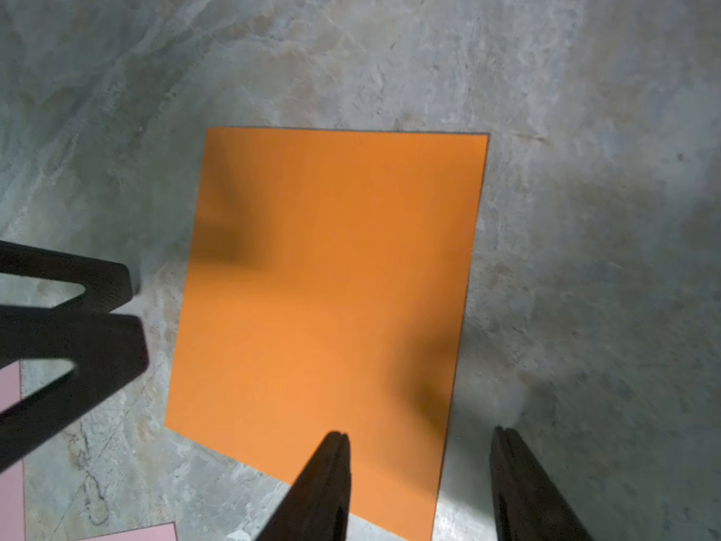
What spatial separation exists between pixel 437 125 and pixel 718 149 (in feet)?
0.247

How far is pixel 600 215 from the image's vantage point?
8.9cm

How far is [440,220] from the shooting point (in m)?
0.110

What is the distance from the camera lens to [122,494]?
0.560 ft

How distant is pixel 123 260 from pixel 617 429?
199 mm

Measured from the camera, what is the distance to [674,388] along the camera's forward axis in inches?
3.19

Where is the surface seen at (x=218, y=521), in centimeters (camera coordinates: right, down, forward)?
(-5.1, 8.7, 14.6)

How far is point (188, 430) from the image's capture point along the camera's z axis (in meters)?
0.155

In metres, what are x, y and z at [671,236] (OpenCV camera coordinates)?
(0.081, -0.008, 0.082)

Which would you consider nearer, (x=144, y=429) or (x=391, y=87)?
(x=391, y=87)

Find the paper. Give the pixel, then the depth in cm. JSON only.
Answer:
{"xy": [331, 284], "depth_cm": 12.8}

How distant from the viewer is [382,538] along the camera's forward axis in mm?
116

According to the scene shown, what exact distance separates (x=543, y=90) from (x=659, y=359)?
0.076m

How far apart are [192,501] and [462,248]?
0.452 feet

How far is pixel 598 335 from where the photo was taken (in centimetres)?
8.9

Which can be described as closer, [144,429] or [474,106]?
[474,106]

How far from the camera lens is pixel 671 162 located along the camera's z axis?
8.2 centimetres

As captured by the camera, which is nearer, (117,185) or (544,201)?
(544,201)
